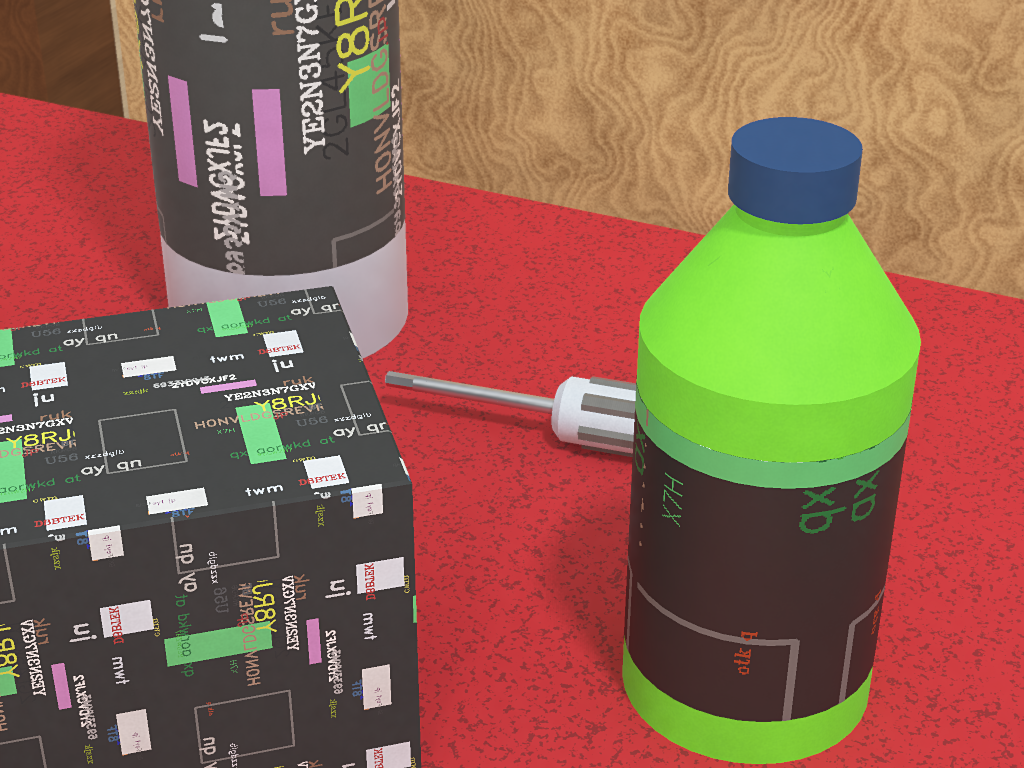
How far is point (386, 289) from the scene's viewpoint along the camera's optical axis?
25.21 inches

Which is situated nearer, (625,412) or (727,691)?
(727,691)

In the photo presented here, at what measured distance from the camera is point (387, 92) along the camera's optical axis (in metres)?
0.605

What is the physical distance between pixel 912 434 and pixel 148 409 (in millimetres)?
277

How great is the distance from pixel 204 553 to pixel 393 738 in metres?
0.080

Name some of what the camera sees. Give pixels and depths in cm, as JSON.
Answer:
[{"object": "screwdriver", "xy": [572, 411], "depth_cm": 58.4}]

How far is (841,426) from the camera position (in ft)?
1.373

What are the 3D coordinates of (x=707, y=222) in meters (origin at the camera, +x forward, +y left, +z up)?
(0.941, -0.102, 0.084)

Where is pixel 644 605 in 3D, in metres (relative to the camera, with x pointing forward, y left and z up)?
(0.469, -0.035, -0.058)

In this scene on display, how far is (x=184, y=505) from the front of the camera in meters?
0.408

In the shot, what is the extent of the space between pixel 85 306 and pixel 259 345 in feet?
0.749

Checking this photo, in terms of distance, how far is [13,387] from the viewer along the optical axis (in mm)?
449

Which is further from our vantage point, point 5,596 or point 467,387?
point 467,387

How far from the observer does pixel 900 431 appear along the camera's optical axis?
0.436m

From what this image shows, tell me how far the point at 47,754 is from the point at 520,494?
0.192 meters

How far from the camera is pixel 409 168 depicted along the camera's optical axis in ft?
3.286

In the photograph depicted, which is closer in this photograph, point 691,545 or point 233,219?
point 691,545

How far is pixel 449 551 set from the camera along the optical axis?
1.804 feet
